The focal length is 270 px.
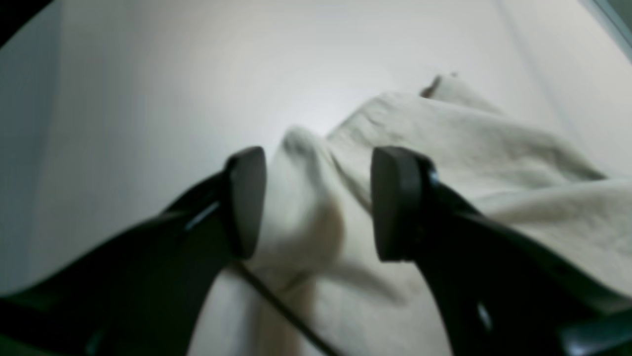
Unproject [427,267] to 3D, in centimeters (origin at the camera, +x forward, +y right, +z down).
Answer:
(8.6, 3.4, 2.8)

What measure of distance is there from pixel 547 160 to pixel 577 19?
26.0 centimetres

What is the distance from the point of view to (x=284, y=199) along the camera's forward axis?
0.171 metres

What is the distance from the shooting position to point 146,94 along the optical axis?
0.561ft

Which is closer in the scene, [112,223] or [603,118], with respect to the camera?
[112,223]

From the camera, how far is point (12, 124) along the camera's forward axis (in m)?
0.146

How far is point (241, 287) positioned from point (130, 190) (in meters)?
0.083

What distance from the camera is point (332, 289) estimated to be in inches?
6.28

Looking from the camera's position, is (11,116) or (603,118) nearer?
(11,116)

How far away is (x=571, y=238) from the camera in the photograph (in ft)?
0.714

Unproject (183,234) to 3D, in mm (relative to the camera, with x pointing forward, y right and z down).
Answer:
(66, -34, 13)

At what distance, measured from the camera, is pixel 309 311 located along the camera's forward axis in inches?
6.03

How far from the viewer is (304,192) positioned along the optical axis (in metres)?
0.174

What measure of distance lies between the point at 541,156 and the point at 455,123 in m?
0.088

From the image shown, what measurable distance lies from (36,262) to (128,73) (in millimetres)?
119

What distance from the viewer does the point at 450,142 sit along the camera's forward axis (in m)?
0.220

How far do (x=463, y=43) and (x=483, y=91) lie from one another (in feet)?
0.189

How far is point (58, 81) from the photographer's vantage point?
0.160 meters

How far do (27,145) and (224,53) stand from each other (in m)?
0.128

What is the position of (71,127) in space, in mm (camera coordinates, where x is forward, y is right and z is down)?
(154, -145, -31)
